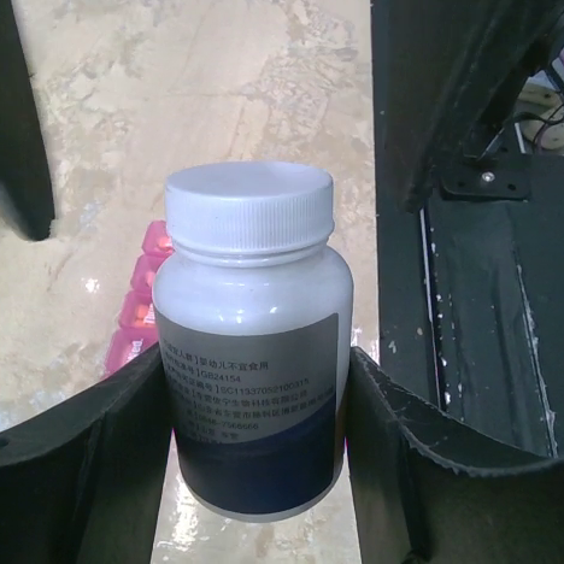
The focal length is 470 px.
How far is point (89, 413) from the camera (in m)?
0.089
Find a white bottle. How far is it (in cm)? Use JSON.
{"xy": [252, 293], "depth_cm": 10.2}
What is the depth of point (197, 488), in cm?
12.2
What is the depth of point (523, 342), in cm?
31.3
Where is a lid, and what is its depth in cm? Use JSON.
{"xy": [225, 207], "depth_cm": 9.8}
